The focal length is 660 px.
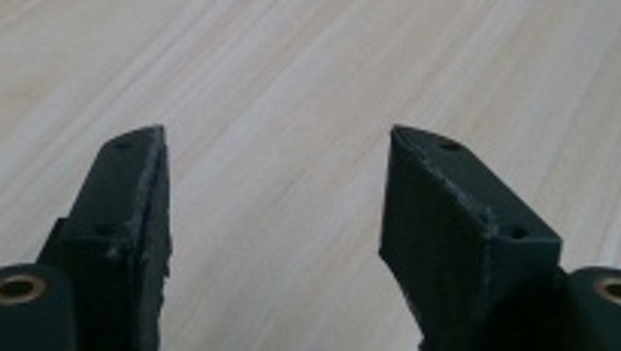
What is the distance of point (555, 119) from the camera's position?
8.74 inches

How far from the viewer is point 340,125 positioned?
0.665ft

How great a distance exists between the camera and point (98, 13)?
0.676 feet

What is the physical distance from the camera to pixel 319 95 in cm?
20.7

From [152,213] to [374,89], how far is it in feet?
0.44

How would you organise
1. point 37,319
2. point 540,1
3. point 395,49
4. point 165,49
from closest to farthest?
1. point 37,319
2. point 165,49
3. point 395,49
4. point 540,1

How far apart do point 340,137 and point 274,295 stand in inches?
2.16

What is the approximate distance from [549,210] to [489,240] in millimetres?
133

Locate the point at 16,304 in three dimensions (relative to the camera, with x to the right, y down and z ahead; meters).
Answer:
(-0.030, 0.013, 0.065)

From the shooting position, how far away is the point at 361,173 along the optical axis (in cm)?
19.5

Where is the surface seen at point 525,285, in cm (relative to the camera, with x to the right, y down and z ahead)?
(2.4, 1.2, 7.9)

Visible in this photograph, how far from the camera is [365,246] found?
18.2cm

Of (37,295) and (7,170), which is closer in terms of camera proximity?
(37,295)

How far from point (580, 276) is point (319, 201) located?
113 mm

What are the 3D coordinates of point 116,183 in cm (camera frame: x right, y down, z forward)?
(-2.6, 0.1, 8.6)

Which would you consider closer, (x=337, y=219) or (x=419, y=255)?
(x=419, y=255)

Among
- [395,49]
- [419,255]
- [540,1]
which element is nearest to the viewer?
[419,255]

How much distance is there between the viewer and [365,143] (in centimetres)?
20.1

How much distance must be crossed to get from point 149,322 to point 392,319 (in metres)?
0.10

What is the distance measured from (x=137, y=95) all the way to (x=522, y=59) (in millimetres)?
132

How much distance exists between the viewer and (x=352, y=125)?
204 mm

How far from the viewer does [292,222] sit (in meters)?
0.18
